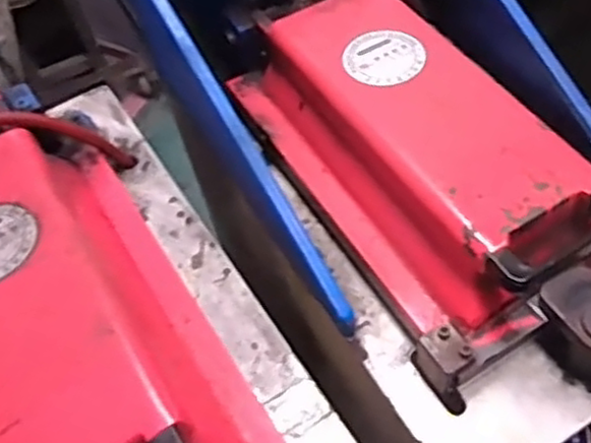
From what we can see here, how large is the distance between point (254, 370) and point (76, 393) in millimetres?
198

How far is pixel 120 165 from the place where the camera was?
0.936 meters

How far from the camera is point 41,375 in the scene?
2.027 feet

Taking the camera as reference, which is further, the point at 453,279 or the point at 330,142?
the point at 330,142

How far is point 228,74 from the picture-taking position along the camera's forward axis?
942 mm

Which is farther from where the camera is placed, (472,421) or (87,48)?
(87,48)

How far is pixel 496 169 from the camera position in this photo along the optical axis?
67.7 centimetres

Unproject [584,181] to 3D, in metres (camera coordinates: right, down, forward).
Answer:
(0.284, -0.039, 0.657)

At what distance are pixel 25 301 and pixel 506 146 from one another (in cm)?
47.8

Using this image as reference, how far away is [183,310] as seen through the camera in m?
0.747

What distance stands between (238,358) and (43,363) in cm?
20.2

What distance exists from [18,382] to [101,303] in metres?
0.091

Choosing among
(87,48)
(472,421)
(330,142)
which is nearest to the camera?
(472,421)

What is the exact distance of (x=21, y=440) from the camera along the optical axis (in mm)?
594

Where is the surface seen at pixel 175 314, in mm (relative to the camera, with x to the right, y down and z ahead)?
(-118, 95, 734)

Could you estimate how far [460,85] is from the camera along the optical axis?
0.756 meters

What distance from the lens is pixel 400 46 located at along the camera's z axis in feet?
2.637

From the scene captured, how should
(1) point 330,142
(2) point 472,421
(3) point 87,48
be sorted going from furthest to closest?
(3) point 87,48 → (1) point 330,142 → (2) point 472,421

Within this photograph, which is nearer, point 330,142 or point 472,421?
point 472,421

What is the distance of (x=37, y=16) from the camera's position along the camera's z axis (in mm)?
2039

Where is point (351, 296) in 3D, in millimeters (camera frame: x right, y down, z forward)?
(66, 83, 779)

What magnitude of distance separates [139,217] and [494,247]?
17.56 inches

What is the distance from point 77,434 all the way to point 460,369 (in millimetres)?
336
